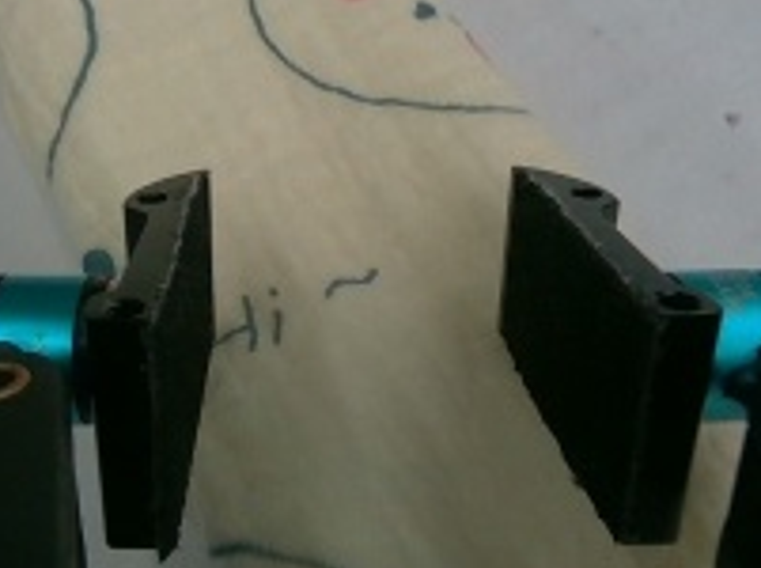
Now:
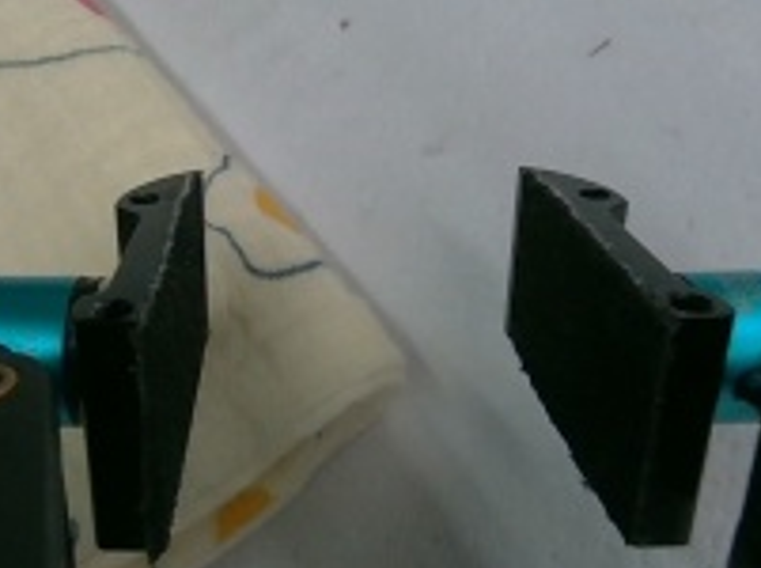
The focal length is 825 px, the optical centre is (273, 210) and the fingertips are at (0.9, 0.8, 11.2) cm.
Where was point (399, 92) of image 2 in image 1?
out of view
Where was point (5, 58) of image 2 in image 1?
[402, 95]
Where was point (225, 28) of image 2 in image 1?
[587, 97]
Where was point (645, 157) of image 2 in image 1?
out of view
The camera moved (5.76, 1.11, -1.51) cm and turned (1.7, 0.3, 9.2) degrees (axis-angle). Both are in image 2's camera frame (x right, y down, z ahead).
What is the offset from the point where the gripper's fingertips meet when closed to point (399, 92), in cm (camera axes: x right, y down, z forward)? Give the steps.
Same point in image 1: out of view, so can't triangulate
Depth by eye ≈ 13.9 cm
Right of the camera = (x - centre x) × depth / focal length = (399 - 273) × 13.9 / 825 = 2.1 cm
Down from the camera = (y - centre y) × depth / focal length = (92 - 210) × 13.9 / 825 = -2.0 cm
Offset = (right, down, depth) - fingertips = (2.1, -2.0, 13.9) - (0.9, 0.8, 11.2) = (1.2, -2.8, 2.7) cm
Between the fingers? no
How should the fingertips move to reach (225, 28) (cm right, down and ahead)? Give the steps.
Same point in image 1: (587, 97)
Lens distortion: small
Corrected for the turn = (587, 97) rotated by (-1.7, -0.3, -9.2) degrees = (561, 74)
Disparity in x = 561 - 225 = 336 px
Pixels from centre = 561 - 273 = 288 px
Depth = (focal length × move right - pixels from centre × move ahead) / disparity = (825 × 5.76 - 288 × (-1.51)) / 336 = (4752 - (-434.88)) / 336 = 5186.88 / 336 = 15.4 cm
Right of the camera = (x - centre x) × depth / focal length = (225 - 273) × 15.4 / 825 = -0.9 cm
Down from the camera = (y - centre y) × depth / focal length = (28 - 210) × 15.4 / 825 = -3.4 cm
Offset = (right, down, depth) - fingertips = (-0.9, -3.4, 15.4) - (0.9, 0.8, 11.2) = (-1.8, -4.2, 4.2) cm
Between the fingers? no
